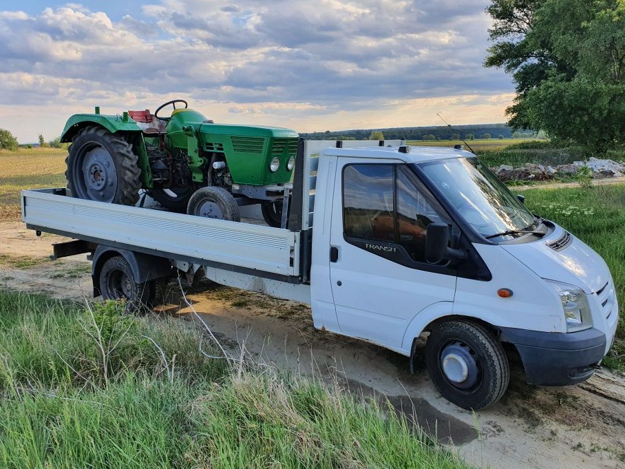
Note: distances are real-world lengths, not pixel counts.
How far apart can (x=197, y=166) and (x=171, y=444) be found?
4.20 m

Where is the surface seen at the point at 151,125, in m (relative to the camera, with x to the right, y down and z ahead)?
(-2.24, -1.52, 6.94)

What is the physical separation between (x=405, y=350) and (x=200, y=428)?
1860 mm

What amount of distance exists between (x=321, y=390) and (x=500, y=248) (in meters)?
1.69

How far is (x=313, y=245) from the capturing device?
4.51m

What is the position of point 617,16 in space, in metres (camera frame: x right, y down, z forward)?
(14.85, -10.64, 23.82)

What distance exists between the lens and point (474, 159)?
186 inches

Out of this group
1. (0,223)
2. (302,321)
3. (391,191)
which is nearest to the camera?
(391,191)

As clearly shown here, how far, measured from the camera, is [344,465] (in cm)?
280

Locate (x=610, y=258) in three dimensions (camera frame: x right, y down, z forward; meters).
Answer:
(4.14, 0.33, 6.80)

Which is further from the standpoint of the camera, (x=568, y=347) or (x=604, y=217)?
(x=604, y=217)

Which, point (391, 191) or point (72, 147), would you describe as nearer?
point (391, 191)

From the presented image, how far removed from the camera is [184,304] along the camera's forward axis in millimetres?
6822

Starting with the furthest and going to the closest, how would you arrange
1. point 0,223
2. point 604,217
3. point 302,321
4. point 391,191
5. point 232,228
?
1. point 0,223
2. point 604,217
3. point 302,321
4. point 232,228
5. point 391,191

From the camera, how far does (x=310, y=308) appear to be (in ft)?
21.8

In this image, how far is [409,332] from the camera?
413cm

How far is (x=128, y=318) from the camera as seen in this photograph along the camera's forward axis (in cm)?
480

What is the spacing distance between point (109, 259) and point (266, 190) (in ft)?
7.07

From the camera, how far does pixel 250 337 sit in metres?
5.67

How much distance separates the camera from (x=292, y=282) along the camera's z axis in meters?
4.65

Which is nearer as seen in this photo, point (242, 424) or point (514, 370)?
point (242, 424)

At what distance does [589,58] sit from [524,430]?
86.3ft

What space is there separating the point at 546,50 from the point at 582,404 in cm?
3148
